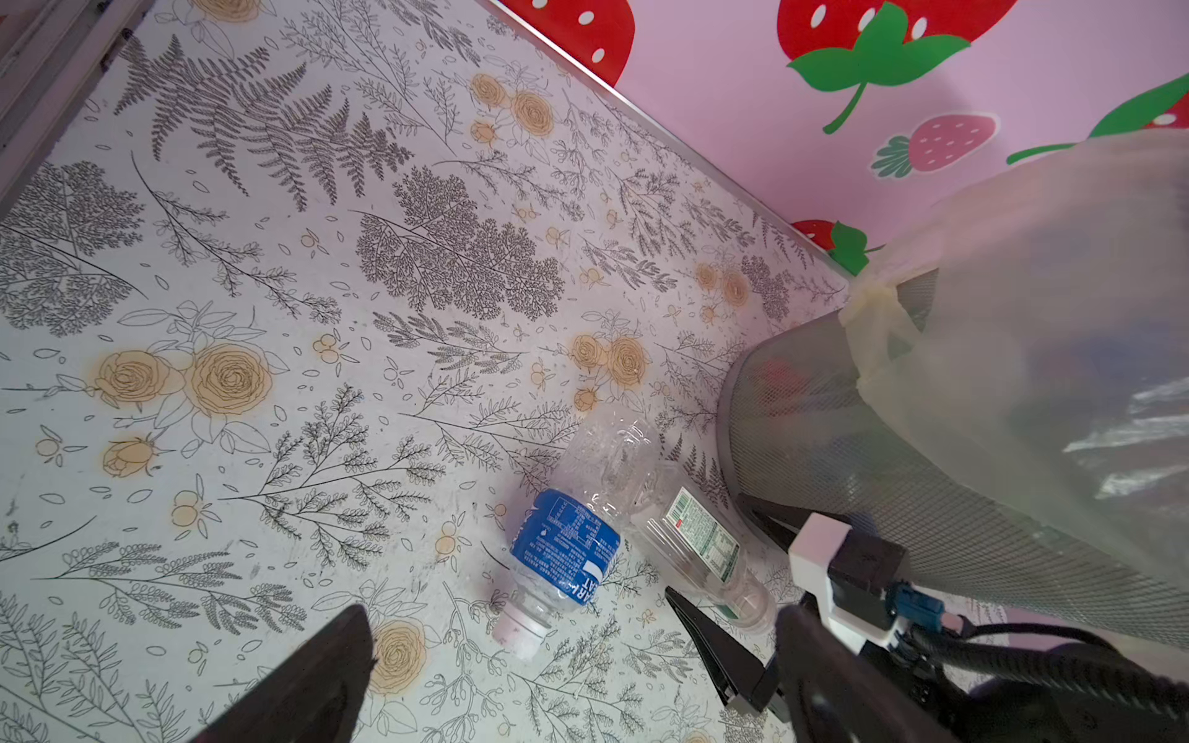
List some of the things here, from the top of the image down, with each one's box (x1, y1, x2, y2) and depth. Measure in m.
mesh trash bin: [717, 272, 1189, 647], 0.330 m
clear plastic bottle: [493, 404, 660, 659], 0.254 m
clear plastic bottle: [629, 461, 775, 633], 0.300 m

